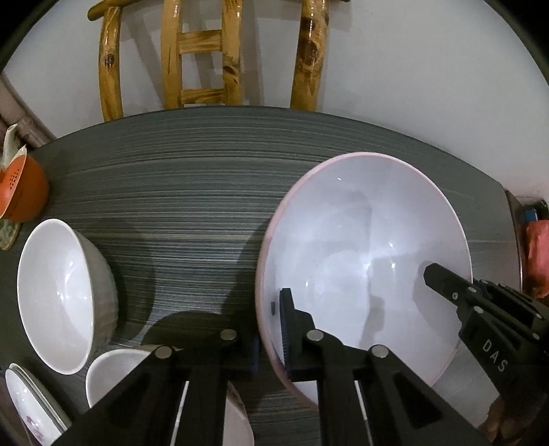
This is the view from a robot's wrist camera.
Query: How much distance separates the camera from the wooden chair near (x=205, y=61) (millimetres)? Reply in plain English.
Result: Seen from the camera, the wooden chair near (x=205, y=61) lies at a depth of 280 mm.
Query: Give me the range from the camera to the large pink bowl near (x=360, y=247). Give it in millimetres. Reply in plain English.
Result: Relative to the camera, the large pink bowl near (x=360, y=247) sits at a depth of 150 mm.
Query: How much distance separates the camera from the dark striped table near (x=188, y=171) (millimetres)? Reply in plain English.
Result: From where the picture was taken, the dark striped table near (x=188, y=171) is about 175 mm away.
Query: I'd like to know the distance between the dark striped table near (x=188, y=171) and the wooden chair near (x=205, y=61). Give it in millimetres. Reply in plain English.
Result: The wooden chair near (x=205, y=61) lies at a distance from the dark striped table near (x=188, y=171) of about 294 mm.
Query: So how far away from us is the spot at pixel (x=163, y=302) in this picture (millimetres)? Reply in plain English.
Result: The range from the camera to the spot at pixel (x=163, y=302) is 146 mm.
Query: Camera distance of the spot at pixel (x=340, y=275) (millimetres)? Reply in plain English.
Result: In this image, the depth of the spot at pixel (x=340, y=275) is roughly 148 mm.
